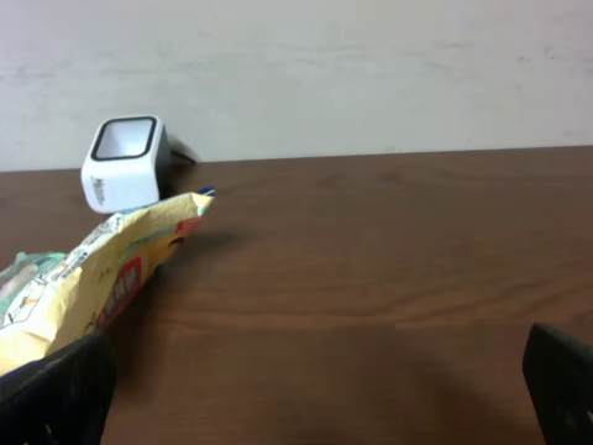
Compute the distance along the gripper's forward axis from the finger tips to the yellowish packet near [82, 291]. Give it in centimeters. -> 14.0 cm
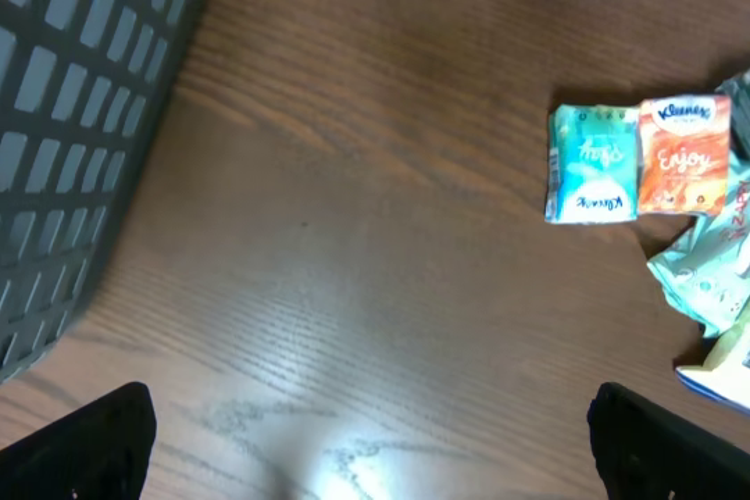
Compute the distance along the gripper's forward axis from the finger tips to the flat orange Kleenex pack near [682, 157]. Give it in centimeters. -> 20.5 cm
